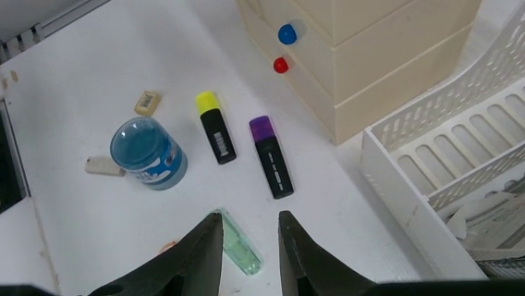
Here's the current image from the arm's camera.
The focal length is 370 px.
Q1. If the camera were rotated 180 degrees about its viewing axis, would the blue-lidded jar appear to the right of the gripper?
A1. yes

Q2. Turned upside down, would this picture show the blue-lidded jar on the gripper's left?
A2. no

